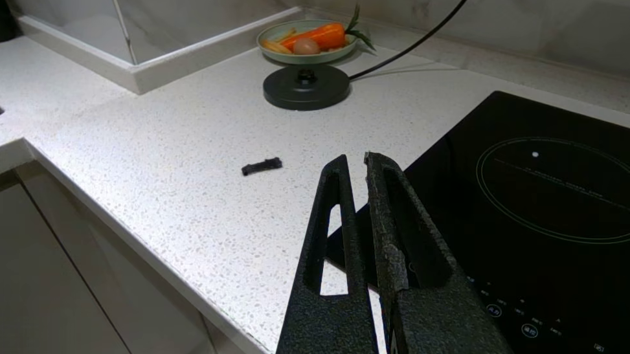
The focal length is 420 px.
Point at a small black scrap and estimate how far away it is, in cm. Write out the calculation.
Position in the image: (273, 163)
Edge pixels: (241, 171), (281, 161)
Size in pixels = √((281 − 241)² + (171 − 161)²) = 41 px
Physical size ≈ 5.0 cm
Distance from the camera = focal length × physical size ÷ size in pixels = 420 × 5.0 ÷ 41 = 51.2 cm
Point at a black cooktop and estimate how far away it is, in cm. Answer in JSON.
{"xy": [581, 207], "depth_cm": 44.5}
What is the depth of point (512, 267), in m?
0.386
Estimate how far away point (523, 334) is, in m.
0.334
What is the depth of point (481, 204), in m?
0.453
